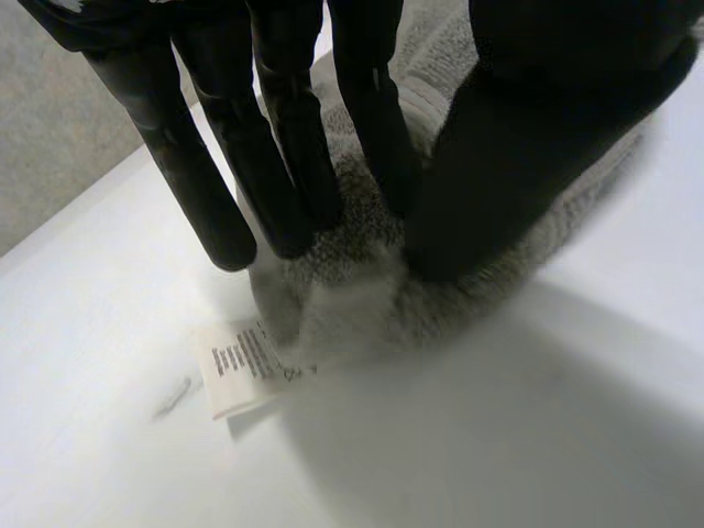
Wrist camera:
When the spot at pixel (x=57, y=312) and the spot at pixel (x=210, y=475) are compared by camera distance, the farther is the spot at pixel (x=57, y=312).
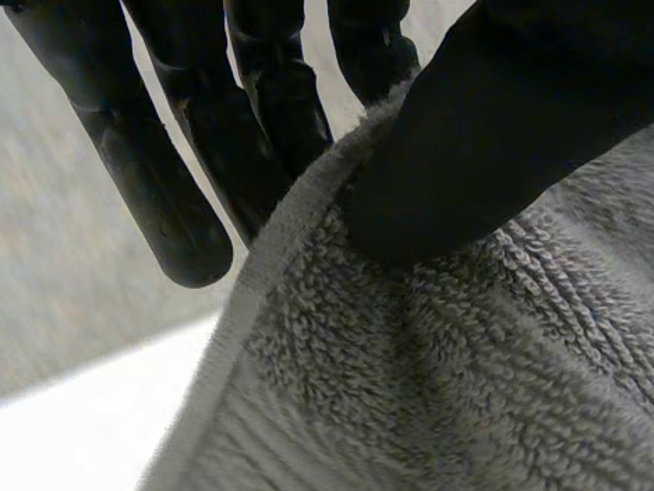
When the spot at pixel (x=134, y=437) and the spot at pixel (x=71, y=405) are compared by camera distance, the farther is the spot at pixel (x=71, y=405).
